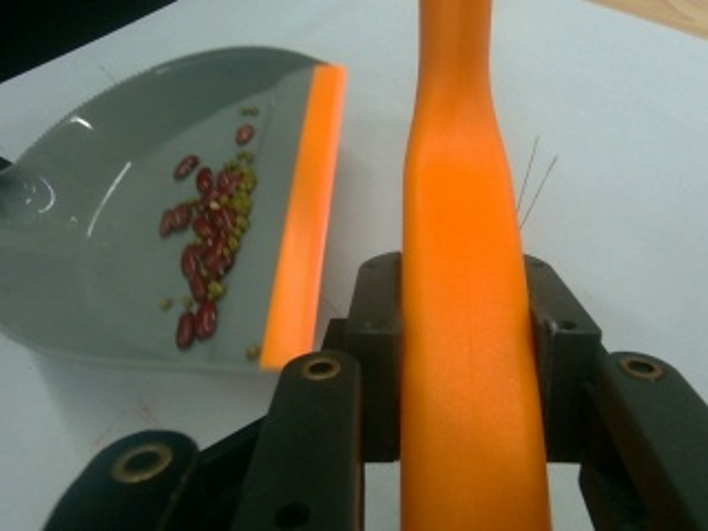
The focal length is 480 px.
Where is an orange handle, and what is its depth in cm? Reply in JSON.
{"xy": [472, 452], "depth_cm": 7.2}
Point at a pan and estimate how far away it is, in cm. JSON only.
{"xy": [87, 293], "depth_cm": 22.2}
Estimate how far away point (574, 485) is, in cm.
17.5
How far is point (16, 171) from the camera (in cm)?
23.2
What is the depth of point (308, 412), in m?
0.062
